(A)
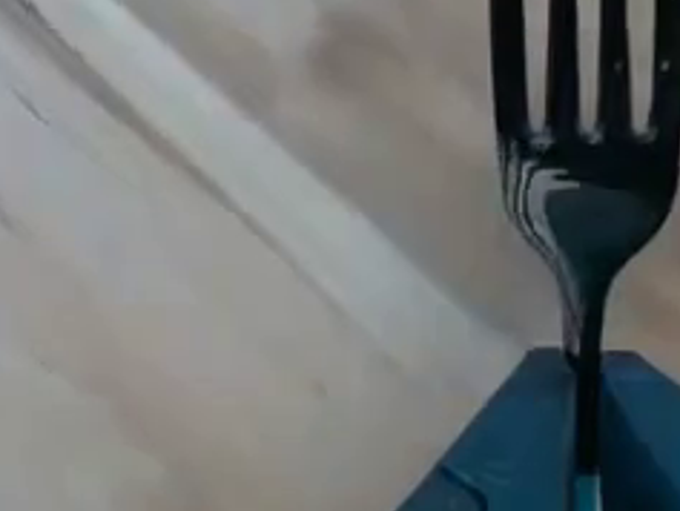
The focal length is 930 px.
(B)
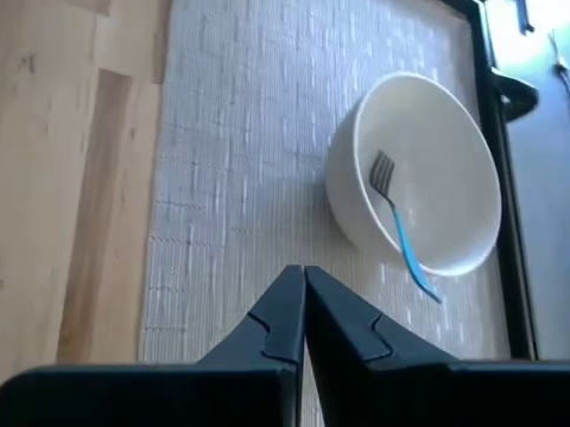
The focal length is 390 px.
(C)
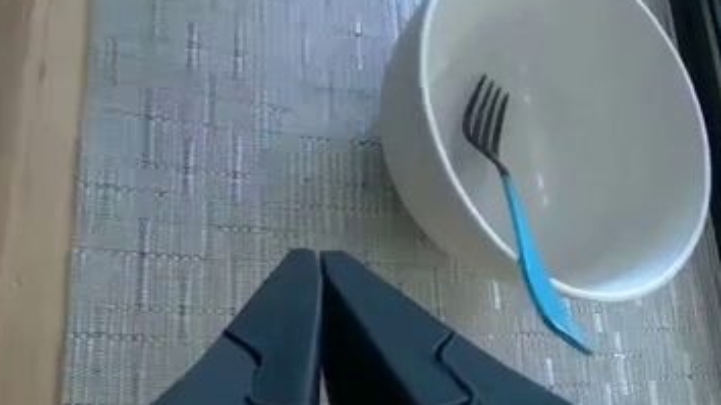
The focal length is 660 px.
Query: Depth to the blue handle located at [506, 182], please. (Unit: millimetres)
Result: From where the picture was taken, the blue handle located at [506, 182] is about 288 mm away.
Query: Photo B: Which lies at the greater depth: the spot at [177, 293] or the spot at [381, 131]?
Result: Comparing the spot at [381, 131] and the spot at [177, 293], the more distant object is the spot at [381, 131].
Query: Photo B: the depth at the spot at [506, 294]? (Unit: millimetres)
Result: Looking through the camera, the spot at [506, 294] is about 414 mm away.
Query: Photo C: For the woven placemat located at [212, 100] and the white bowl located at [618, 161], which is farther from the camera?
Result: Of the woven placemat located at [212, 100] and the white bowl located at [618, 161], the more remote from the camera is the white bowl.
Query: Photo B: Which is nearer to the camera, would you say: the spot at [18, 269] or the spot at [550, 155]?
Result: Of the spot at [550, 155] and the spot at [18, 269], the one nearer the lens is the spot at [18, 269].
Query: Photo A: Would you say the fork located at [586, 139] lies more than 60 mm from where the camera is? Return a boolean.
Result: True
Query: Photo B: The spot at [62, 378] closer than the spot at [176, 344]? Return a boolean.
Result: True
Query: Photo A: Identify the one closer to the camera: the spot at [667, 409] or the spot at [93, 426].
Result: Comparing how far the spot at [667, 409] and the spot at [93, 426] are from the camera, the nearer is the spot at [667, 409].
